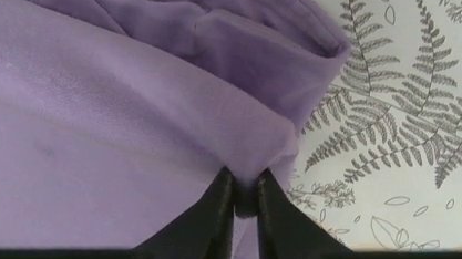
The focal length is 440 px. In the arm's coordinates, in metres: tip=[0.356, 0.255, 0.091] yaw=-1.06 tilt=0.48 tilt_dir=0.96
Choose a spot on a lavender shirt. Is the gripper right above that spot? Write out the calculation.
Lavender shirt: at (75, 97)
Spot straight below the gripper: (245, 174)
Gap right in the image: about -0.067 m
Gap up in the image: about 0.018 m
Image right, in the arm's axes = (cos(yaw), sin(yaw)) = (cos(-1.06), sin(-1.06)) = (0.489, -0.872)
Image up, in the arm's axes = (-sin(yaw), cos(yaw)) = (0.872, 0.489)
Move = gap right * image right + gap up * image up = -0.067 * (0.489, -0.872) + 0.018 * (0.872, 0.489) = (-0.017, 0.067) m
Goal = tip + move = (0.356, 0.255) + (-0.017, 0.067) = (0.339, 0.322) m
Length of the move = sqrt((-0.017)^2 + 0.067^2) = 0.069 m
Lined up (within 0.02 m)? 0.069 >= 0.02, so no
